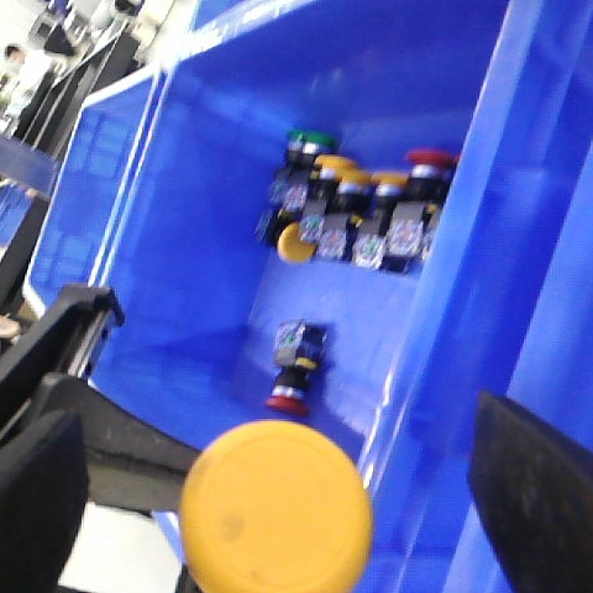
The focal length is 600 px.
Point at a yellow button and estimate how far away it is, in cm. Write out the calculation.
Pixel: (276, 507)
Opposite edges: (180, 507), (370, 507)
Apparent size = 370 − 180 = 190 px
Physical size ≈ 3.4 cm
Distance = focal length × physical size ÷ apparent size = 600 × 3.4 ÷ 190 = 10.7 cm
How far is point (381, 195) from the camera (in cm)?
45.0
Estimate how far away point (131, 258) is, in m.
0.571
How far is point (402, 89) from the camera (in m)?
0.468
